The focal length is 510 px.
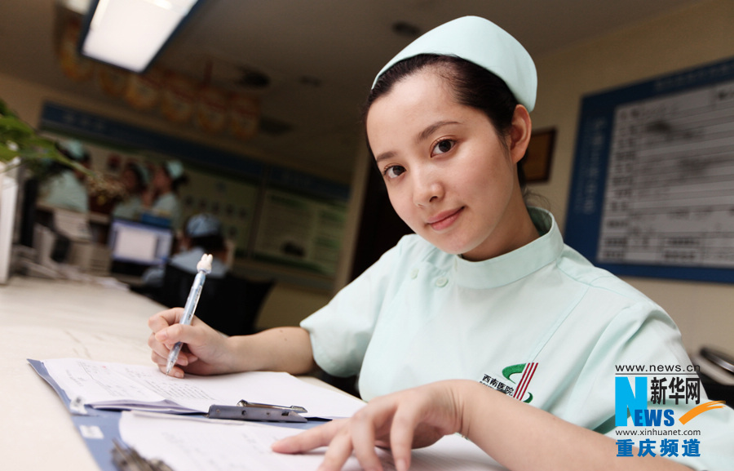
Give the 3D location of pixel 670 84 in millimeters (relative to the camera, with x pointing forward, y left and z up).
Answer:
(2541, -1515, 753)

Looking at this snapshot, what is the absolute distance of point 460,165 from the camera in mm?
729

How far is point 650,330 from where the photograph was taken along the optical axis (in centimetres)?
63

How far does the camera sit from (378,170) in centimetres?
89

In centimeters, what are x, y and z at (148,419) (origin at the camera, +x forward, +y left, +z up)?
(51, 22, -18)

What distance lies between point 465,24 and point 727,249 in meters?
1.98

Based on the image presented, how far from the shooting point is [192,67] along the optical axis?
4.68 meters

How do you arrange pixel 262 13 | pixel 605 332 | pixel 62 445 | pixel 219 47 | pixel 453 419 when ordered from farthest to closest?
pixel 219 47
pixel 262 13
pixel 605 332
pixel 453 419
pixel 62 445

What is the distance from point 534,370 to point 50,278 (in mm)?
2192

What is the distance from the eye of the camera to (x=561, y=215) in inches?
117

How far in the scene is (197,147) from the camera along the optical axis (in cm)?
621

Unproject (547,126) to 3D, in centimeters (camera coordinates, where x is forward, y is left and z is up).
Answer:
(320, -113, 69)

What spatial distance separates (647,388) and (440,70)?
514 mm

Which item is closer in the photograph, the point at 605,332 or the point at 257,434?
the point at 257,434

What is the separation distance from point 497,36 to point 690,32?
2.34m

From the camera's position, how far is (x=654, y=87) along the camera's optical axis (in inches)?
103

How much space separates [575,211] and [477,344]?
237 centimetres

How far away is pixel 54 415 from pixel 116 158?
19.5 ft

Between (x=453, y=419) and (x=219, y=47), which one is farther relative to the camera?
(x=219, y=47)

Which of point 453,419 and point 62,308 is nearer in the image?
point 453,419

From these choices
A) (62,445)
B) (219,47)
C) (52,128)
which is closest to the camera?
(62,445)

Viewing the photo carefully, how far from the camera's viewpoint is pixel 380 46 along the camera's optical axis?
11.8ft

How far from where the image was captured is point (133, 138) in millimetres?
5875
